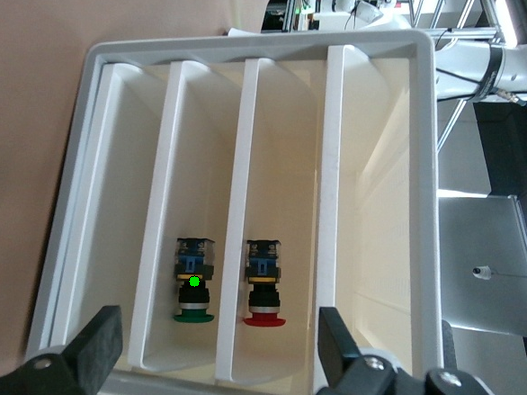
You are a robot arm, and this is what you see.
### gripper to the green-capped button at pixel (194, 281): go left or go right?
Left.

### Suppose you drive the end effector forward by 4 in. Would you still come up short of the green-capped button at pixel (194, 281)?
Yes.

